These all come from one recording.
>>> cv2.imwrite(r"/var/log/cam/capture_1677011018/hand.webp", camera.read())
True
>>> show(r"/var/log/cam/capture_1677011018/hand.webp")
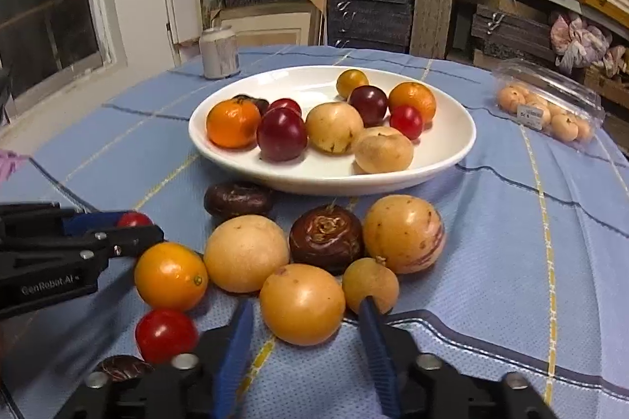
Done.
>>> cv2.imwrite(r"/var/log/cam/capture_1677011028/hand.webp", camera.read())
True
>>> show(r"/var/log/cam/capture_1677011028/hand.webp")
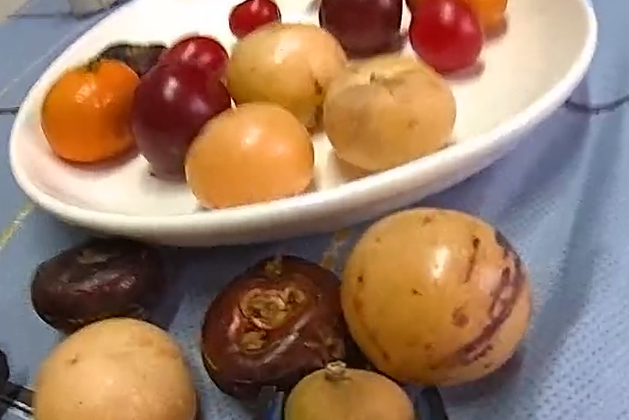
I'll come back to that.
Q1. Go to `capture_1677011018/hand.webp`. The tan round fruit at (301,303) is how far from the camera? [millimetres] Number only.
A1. 127

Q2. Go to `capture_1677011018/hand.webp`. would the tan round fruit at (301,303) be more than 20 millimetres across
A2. Yes

